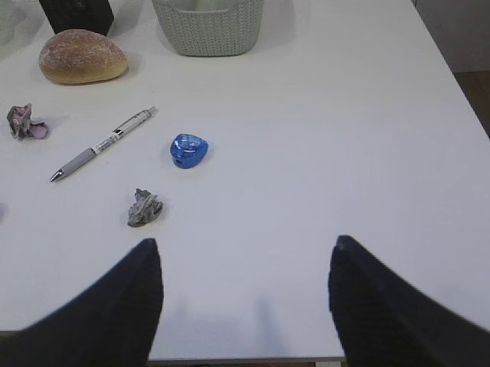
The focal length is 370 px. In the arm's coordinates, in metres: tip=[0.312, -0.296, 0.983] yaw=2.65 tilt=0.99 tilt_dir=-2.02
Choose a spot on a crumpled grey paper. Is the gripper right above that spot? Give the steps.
Crumpled grey paper: pixel (144, 209)
Where the gripper would land: (252, 344)
Error right in the picture ≈ -0.103 m
Error up in the picture ≈ 0.123 m
Picture right, in the arm's axes = (cos(yaw), sin(yaw)) = (cos(2.65), sin(2.65)) = (-0.882, 0.472)
Picture up, in the arm's axes = (-sin(yaw), cos(yaw)) = (-0.472, -0.882)
Move = error right × picture right + error up × picture up = -0.103 × (-0.882, 0.472) + 0.123 × (-0.472, -0.882) = (0.033, -0.157) m
Goal = tip + move = (0.312, -0.296) + (0.033, -0.157) = (0.345, -0.453) m
Length of the move = √(0.033² + (-0.157)²) = 0.160 m
Lined up (within 0.02 m)? 0.160 ≥ 0.02, so no
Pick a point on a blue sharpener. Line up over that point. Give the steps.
Blue sharpener: pixel (189, 149)
Where the gripper would land: (252, 344)
Error right in the picture ≈ -0.065 m
Error up in the picture ≈ 0.197 m
Picture right, in the arm's axes = (cos(yaw), sin(yaw)) = (cos(2.65), sin(2.65)) = (-0.882, 0.472)
Picture up, in the arm's axes = (-sin(yaw), cos(yaw)) = (-0.472, -0.882)
Move = error right × picture right + error up × picture up = -0.065 × (-0.882, 0.472) + 0.197 × (-0.472, -0.882) = (-0.036, -0.204) m
Goal = tip + move = (0.312, -0.296) + (-0.036, -0.204) = (0.276, -0.500) m
Length of the move = √((-0.036)² + (-0.204)²) = 0.207 m
Lined up before the move (within 0.02 m)? 0.207 ≥ 0.02, so no
